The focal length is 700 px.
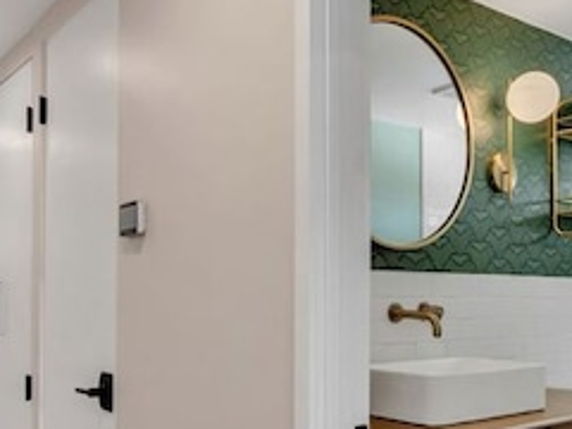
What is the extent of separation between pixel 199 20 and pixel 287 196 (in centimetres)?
58

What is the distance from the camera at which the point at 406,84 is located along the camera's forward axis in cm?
263

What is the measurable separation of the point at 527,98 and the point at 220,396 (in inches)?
77.4

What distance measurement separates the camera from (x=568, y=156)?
10.7 feet

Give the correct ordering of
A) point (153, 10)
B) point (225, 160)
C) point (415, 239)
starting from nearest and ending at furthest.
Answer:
point (225, 160) → point (153, 10) → point (415, 239)

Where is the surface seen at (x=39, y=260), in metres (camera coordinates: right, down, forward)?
(-0.91, 0.18, 2.50)

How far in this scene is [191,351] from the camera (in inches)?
65.2

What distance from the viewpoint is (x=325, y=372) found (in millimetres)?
1308

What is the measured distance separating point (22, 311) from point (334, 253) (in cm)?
174

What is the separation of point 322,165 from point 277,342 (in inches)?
14.3

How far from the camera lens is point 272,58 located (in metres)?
1.48

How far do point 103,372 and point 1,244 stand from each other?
1.16m

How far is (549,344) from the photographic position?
9.90 feet

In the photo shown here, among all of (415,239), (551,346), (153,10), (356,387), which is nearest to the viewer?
(356,387)

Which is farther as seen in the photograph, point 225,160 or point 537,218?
point 537,218

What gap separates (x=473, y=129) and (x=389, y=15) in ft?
1.90

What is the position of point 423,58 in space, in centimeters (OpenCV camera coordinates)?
(49, -55, 267)

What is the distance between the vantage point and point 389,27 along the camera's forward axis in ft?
8.39

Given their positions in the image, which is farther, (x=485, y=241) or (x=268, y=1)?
(x=485, y=241)

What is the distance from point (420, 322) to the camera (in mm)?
2528

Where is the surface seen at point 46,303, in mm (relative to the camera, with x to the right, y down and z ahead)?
(-862, 324, 2427)

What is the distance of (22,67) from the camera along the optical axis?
2.80 m
